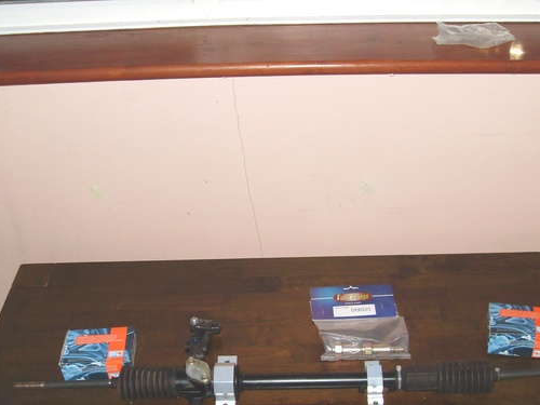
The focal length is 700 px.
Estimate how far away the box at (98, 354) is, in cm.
127.3
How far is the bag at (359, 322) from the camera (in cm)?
135.1
